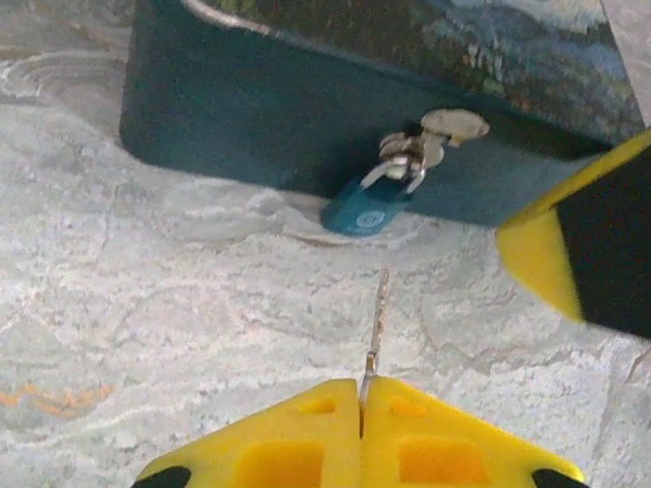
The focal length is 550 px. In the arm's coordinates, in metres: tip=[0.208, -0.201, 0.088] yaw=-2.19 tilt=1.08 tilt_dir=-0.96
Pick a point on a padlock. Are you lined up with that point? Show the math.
Padlock: at (367, 204)
Spot straight below the gripper: (208, 451)
Error right in the image: about 0.035 m
Error up in the image: about 0.075 m
Image right, in the arm's axes = (cos(yaw), sin(yaw)) = (cos(-2.19), sin(-2.19)) = (-0.580, -0.814)
Image up, in the arm's axes = (-sin(yaw), cos(yaw)) = (0.814, -0.580)
Move = error right * image right + error up * image up = 0.035 * (-0.580, -0.814) + 0.075 * (0.814, -0.580) = (0.041, -0.072) m
Target = tip + move = (0.208, -0.201) + (0.041, -0.072) = (0.249, -0.273) m
Distance to move = sqrt(0.041^2 + (-0.072)^2) = 0.083 m
Lined up (within 0.02 m)? 0.083 >= 0.02, so no
